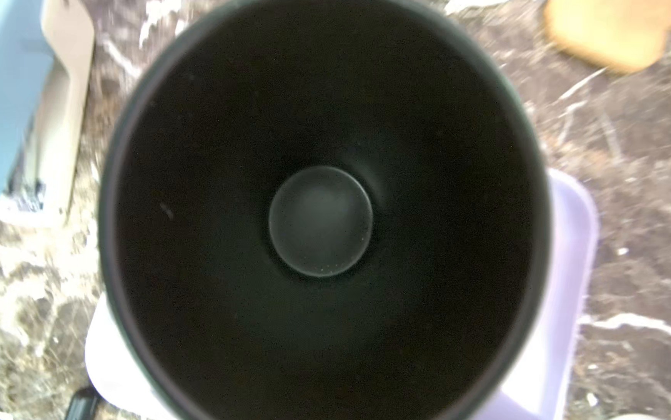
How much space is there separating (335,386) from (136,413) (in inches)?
7.58

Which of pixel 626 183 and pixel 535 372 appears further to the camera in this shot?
pixel 626 183

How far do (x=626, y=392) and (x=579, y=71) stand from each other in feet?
0.727

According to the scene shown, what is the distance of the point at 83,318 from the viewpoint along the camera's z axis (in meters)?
0.174

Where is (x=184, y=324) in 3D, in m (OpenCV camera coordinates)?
(-0.036, 0.025, 0.059)

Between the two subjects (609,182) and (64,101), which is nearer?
(64,101)

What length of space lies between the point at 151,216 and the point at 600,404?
0.292 m

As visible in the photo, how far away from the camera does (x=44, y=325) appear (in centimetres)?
17.2

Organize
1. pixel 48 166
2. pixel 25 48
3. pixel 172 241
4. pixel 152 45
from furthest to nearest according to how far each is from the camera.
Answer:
1. pixel 152 45
2. pixel 48 166
3. pixel 25 48
4. pixel 172 241

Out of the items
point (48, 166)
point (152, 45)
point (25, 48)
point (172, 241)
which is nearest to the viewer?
point (172, 241)

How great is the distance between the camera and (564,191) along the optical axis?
19.2 centimetres

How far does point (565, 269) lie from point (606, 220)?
0.166 feet

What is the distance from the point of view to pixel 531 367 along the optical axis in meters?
0.187

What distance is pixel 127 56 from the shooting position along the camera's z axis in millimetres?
192

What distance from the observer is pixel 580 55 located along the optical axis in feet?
0.696

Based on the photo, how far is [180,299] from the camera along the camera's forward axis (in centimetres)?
6.2

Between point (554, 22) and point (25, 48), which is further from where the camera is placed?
point (554, 22)

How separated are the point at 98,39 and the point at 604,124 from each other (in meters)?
0.394

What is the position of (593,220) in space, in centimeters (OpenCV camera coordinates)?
(17.4, 0.7, 18.7)

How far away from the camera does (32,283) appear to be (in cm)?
17.4

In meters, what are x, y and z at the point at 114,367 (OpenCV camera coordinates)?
(-0.151, 0.100, 0.167)

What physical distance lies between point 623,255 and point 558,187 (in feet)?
0.230

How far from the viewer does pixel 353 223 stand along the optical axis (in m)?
0.142
